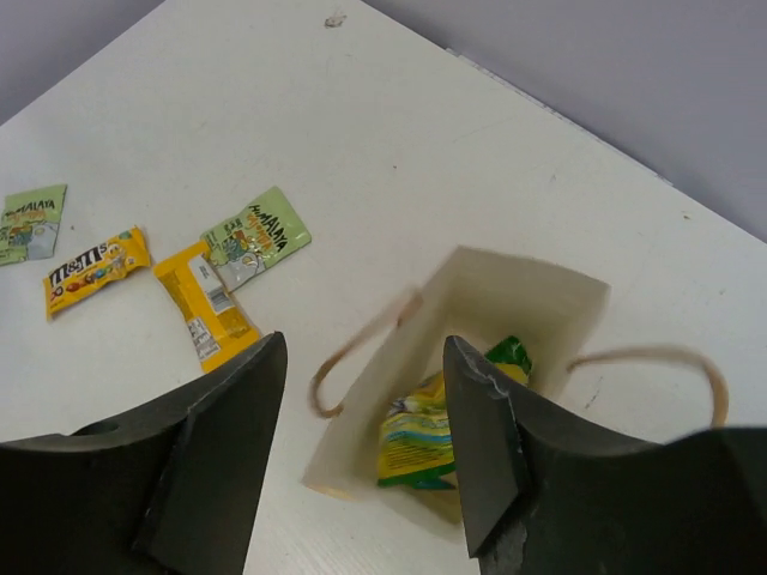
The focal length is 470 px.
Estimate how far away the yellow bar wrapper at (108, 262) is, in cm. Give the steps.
Real size ≈ 12.8 cm
Edge pixels: (46, 296), (145, 243)
Apparent size = √((145 - 46)² + (296 - 243)²) = 112 px
Depth = focal length × real size / apparent size = 470 × 12.8 / 112 = 53.7 cm
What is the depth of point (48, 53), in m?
0.698
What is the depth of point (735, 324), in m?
0.418
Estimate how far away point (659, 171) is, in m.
0.488
